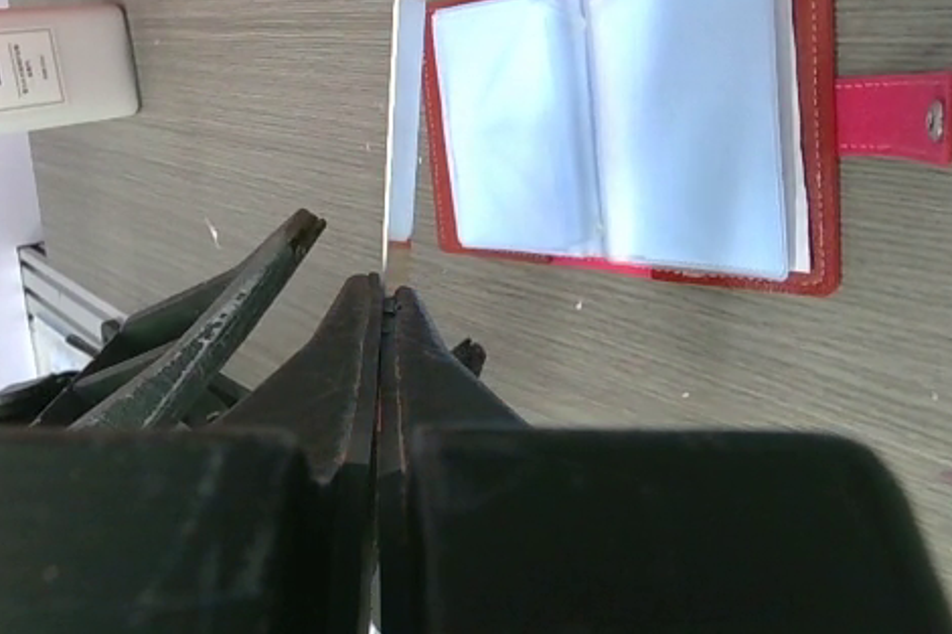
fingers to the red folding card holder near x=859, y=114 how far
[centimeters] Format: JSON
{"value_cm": 14.9}
